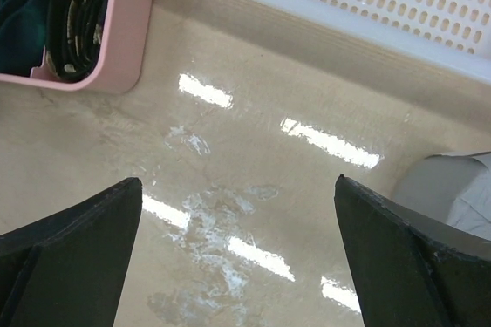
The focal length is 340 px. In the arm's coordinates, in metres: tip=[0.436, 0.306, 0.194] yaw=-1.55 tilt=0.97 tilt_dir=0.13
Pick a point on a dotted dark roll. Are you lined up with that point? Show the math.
Dotted dark roll: at (80, 7)
Going straight down, the gripper lands at: (265, 177)
Offset right in the image ≈ -0.146 m
Offset up in the image ≈ 0.139 m
Image right, in the arm's axes = (cos(yaw), sin(yaw)) = (cos(-1.55), sin(-1.55)) = (0.021, -1.000)
Image up, in the arm's axes = (-sin(yaw), cos(yaw)) = (1.000, 0.021)
Move = offset right · image right + offset up · image up = -0.146 · (0.021, -1.000) + 0.139 · (1.000, 0.021) = (0.136, 0.149) m
New position = tip + move = (0.436, 0.306) + (0.136, 0.149) = (0.572, 0.455) m
Length of the move = √(0.136² + 0.149²) = 0.202 m
Lined up (within 0.02 m)? 0.202 ≥ 0.02, so no
